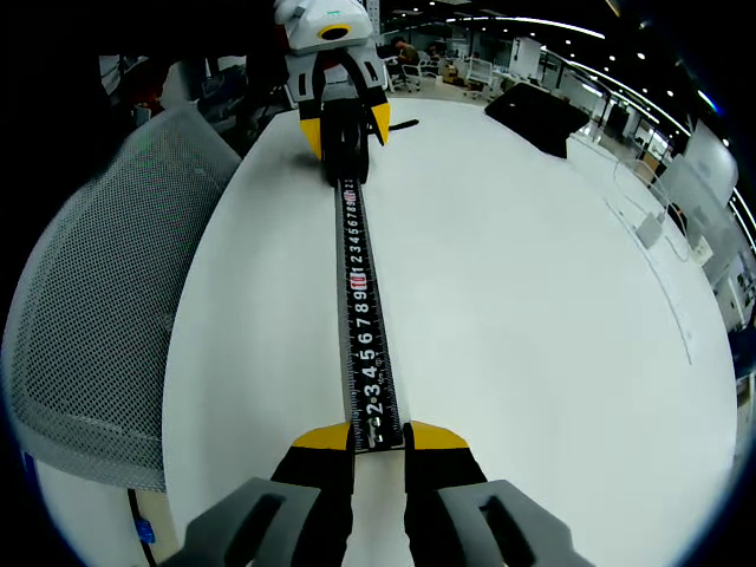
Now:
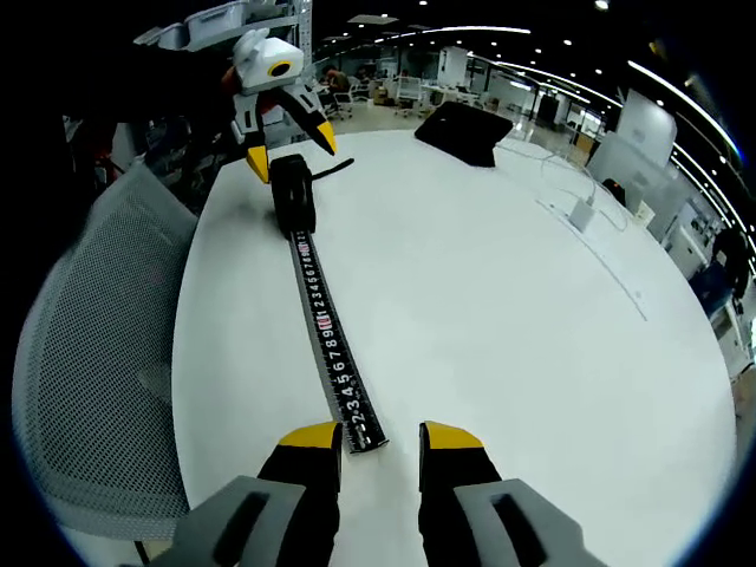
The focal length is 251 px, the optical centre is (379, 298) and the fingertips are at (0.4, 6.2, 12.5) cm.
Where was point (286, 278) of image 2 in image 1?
[325, 229]
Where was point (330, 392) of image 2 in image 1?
[347, 368]
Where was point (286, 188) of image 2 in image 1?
[337, 129]
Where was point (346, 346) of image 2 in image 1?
[379, 315]
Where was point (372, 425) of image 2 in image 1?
[390, 421]
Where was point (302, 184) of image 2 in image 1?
[357, 128]
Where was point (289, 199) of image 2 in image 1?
[340, 140]
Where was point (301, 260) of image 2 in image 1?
[345, 209]
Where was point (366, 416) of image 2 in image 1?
[385, 408]
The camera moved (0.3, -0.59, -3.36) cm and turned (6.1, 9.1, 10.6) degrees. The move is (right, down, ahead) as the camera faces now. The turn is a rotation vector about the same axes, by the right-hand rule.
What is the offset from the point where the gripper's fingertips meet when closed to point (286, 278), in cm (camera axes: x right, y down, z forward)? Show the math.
In image 1: (325, 229)
Lens distortion: too large to triangulate
Estimated depth ~ 23.7 cm
Right of the camera ~ -9.2 cm
Down from the camera ~ -2.1 cm
Offset = (right, down, depth) - fingertips = (-9.2, -2.1, 23.7) - (0.4, 6.2, 12.5) = (-9.6, -8.3, 11.2) cm
Between the fingers? no
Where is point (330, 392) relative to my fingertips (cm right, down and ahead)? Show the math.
In image 1: (347, 368)
Lens distortion: too large to triangulate
Estimated depth ~ 16.6 cm
Right of the camera ~ -3.5 cm
Down from the camera ~ 6.6 cm
Offset = (right, down, depth) - fingertips = (-3.5, 6.6, 16.6) - (0.4, 6.2, 12.5) = (-3.9, 0.4, 4.1) cm
Between the fingers? no
